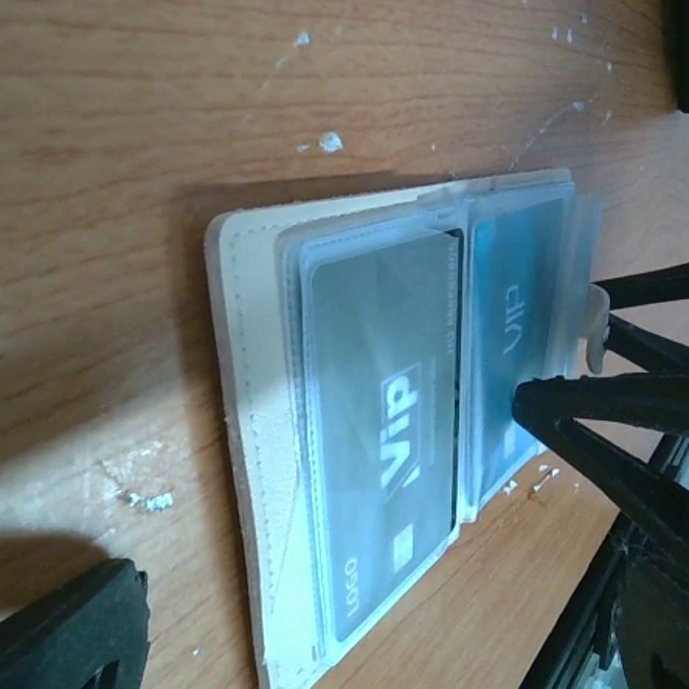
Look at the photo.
**If things can only be pushed rightward in the camera's view, which of the dark grey VIP card near (380,309) or the bright blue VIP card near (515,244) should be pushed to widen the gap between them?**
the bright blue VIP card

**From the camera's view, is the claim 'the bright blue VIP card near (515,244) is not right of the dark grey VIP card near (380,309)' mistaken?**
yes

